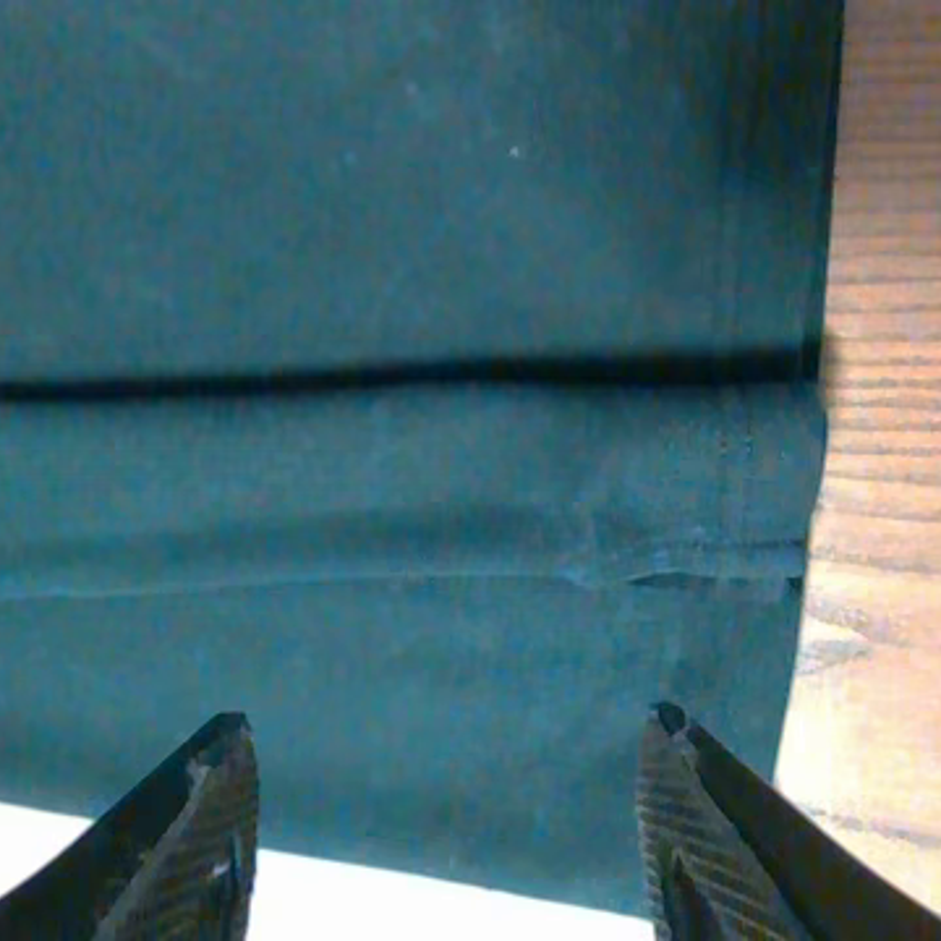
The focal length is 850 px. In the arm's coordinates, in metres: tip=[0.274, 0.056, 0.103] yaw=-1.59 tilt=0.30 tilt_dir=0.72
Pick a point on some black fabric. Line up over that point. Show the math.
Black fabric: pixel (215, 341)
Where the gripper would land: (539, 514)
Error right in the picture ≈ -0.083 m
Error up in the picture ≈ 0.039 m
Picture right, in the arm's axes = (cos(yaw), sin(yaw)) = (cos(-1.59), sin(-1.59)) = (-0.019, -1.000)
Picture up, in the arm's axes = (-sin(yaw), cos(yaw)) = (1.000, -0.019)
Move = error right × picture right + error up × picture up = -0.083 × (-0.019, -1.000) + 0.039 × (1.000, -0.019) = (0.041, 0.082) m
New position = tip + move = (0.274, 0.056) + (0.041, 0.082) = (0.315, 0.138) m
Distance to move = √(0.041² + 0.082²) = 0.092 m
Already lined up (within 0.02 m)? 0.092 ≥ 0.02, so no
